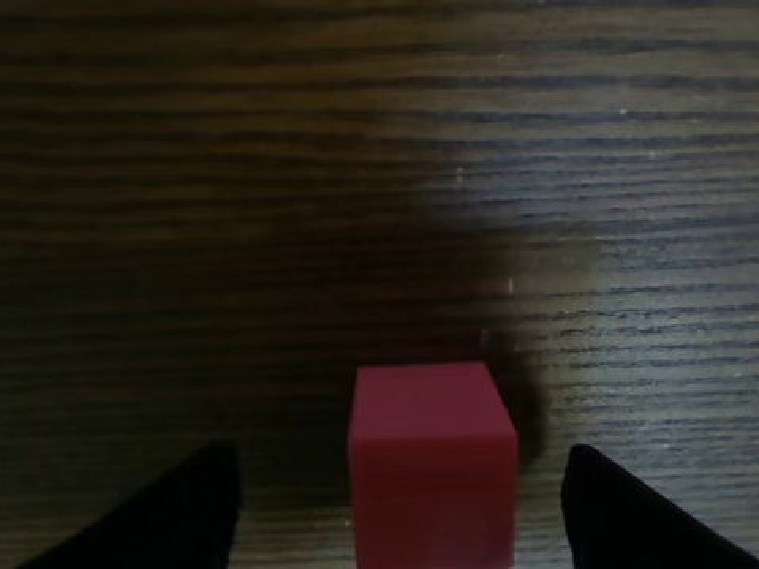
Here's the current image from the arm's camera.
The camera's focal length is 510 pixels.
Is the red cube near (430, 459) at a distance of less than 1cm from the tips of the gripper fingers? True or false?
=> False.
